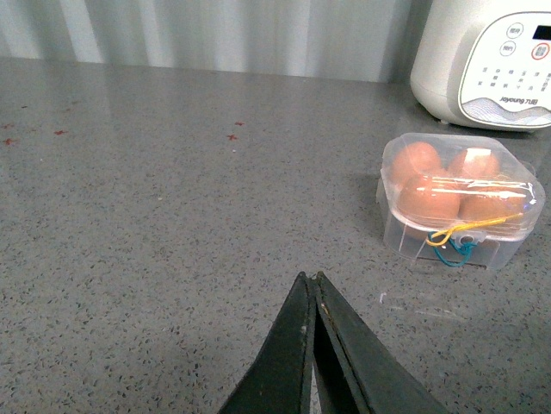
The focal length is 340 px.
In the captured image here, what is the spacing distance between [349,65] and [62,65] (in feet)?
1.938

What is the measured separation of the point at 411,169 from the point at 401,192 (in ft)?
0.082

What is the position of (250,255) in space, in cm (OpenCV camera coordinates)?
(-1.8, 3.2, 25.5)

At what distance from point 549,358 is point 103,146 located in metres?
0.439

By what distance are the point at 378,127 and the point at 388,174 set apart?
0.775 feet

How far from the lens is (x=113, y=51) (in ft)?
2.351

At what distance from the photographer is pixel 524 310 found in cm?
22.6

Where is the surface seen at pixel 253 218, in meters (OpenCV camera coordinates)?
(-0.018, 0.006, 0.293)

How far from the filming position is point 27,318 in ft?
0.658

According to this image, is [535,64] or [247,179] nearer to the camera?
[247,179]

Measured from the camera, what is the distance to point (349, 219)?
0.298 meters

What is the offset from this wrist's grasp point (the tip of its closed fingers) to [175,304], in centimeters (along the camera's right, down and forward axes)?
(-7.1, 3.7, 11.2)

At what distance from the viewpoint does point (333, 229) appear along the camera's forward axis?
28.5cm

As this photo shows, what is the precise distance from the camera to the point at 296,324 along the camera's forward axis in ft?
0.248

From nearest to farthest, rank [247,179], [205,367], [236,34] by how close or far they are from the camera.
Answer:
1. [205,367]
2. [247,179]
3. [236,34]

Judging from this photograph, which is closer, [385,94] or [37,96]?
[37,96]

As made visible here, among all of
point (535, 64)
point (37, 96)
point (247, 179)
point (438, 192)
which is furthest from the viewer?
point (37, 96)

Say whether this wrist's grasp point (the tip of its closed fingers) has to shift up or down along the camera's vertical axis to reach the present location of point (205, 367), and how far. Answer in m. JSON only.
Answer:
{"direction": "down", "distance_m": 0.061}

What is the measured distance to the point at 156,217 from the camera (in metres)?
0.288

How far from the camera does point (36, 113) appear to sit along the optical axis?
1.544 feet

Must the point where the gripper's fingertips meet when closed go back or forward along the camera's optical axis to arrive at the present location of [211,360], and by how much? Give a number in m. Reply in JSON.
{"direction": "forward", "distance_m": 0.083}

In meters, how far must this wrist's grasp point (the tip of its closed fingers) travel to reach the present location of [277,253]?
0.156

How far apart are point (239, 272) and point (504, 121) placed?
43.1 centimetres

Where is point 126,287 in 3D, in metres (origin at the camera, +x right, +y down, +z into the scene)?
(-0.097, 0.049, 0.223)

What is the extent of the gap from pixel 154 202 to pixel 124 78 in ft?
1.463

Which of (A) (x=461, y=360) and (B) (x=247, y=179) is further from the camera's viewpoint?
(B) (x=247, y=179)

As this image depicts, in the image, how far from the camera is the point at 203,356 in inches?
7.34
